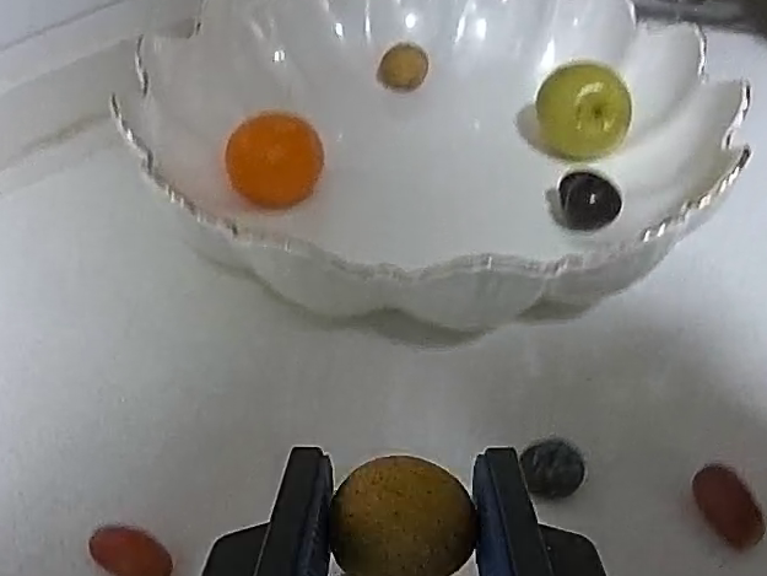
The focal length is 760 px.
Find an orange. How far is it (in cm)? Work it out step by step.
Position in the image: (270, 150)
Edges: (225, 160), (323, 160)
Apparent size = 323 - 225 = 98 px
Actual size ≈ 4.4 cm
Distance = focal length · actual size / apparent size = 760 · 4.4 / 98 = 34.1 cm
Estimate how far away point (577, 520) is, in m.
0.234
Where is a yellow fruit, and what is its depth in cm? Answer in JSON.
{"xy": [399, 516], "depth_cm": 10.4}
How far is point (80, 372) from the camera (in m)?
0.279
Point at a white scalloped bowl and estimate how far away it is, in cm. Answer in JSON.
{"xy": [426, 216], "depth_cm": 33.9}
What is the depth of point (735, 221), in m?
0.350
